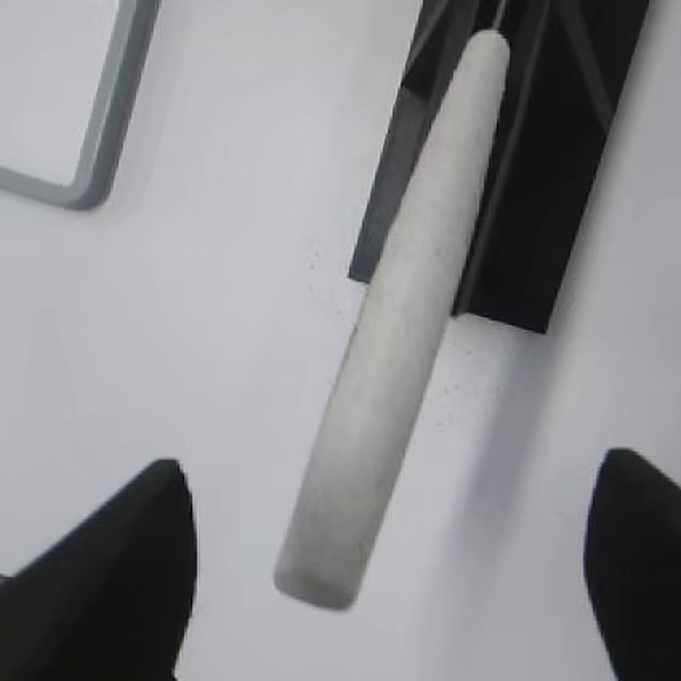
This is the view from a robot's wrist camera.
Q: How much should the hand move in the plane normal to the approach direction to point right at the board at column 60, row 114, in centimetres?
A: left: 12.5 centimeters / up: 3.1 centimeters
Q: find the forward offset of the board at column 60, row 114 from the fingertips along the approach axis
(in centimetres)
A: about 22.3 centimeters
